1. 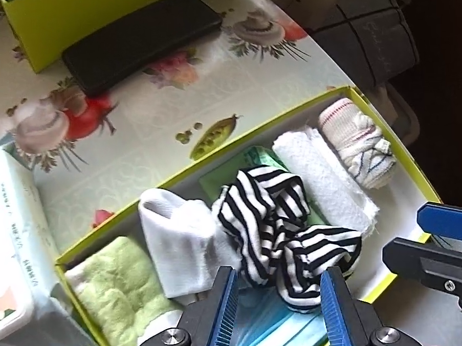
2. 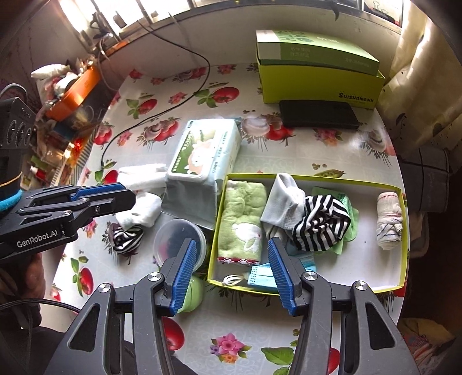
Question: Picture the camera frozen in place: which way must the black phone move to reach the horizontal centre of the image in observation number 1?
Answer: right

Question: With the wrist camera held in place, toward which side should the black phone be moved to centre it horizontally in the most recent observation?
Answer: left

